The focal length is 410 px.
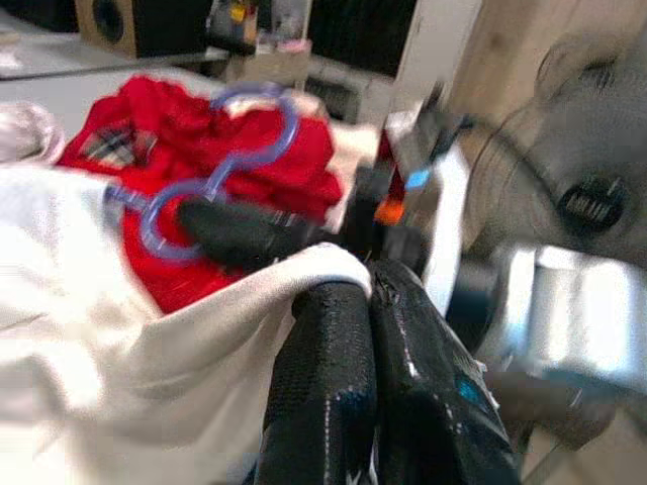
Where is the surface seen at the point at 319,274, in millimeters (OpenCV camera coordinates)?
(-1, 6, 81)

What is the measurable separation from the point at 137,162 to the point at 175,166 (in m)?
0.04

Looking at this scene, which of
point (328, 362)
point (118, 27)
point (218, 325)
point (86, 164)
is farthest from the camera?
point (118, 27)

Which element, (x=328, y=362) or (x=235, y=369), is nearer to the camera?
(x=328, y=362)

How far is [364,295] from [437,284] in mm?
79

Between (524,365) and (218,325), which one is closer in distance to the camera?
(218,325)

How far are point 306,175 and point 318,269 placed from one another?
1.365ft

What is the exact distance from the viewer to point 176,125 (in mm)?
449

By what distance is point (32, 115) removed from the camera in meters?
0.43

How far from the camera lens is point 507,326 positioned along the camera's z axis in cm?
15.8

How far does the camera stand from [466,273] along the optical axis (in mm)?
159

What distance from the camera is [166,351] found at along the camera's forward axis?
0.355 ft

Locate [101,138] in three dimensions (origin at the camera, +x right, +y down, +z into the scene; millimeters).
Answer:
(-242, -112, 435)

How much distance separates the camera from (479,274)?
0.16 metres

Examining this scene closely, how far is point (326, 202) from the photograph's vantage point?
510 millimetres

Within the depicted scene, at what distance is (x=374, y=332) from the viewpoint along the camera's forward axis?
7.0cm

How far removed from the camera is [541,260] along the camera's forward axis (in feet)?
0.56

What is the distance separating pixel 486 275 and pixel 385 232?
0.04 metres

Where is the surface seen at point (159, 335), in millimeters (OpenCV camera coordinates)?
(-45, 25, 109)

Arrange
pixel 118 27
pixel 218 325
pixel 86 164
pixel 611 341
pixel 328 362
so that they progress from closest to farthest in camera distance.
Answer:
1. pixel 328 362
2. pixel 218 325
3. pixel 611 341
4. pixel 86 164
5. pixel 118 27

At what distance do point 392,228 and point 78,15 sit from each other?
3.959ft

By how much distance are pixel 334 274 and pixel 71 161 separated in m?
0.46
